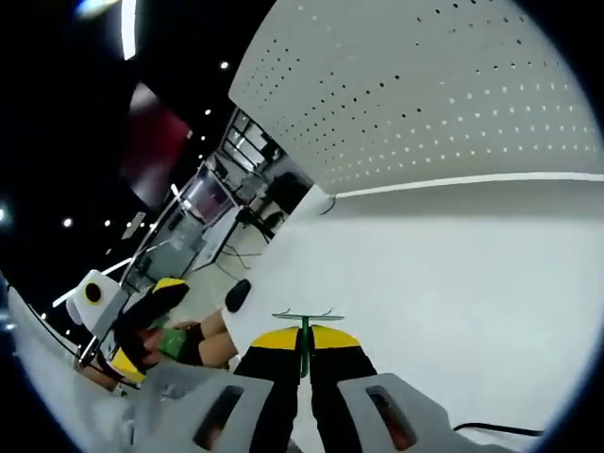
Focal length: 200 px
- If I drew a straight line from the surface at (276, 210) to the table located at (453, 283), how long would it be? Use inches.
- Straight line: 146.6 inches.
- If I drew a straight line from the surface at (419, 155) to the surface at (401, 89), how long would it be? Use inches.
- Straight line: 4.2 inches.
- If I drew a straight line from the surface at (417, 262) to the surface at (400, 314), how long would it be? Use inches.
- Straight line: 2.7 inches.
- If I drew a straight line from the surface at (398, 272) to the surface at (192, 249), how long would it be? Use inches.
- Straight line: 235.2 inches.
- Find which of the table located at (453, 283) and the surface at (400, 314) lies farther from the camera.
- The surface at (400, 314) is the farther one.
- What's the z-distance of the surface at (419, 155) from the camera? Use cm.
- About 24.8 centimeters from the camera.
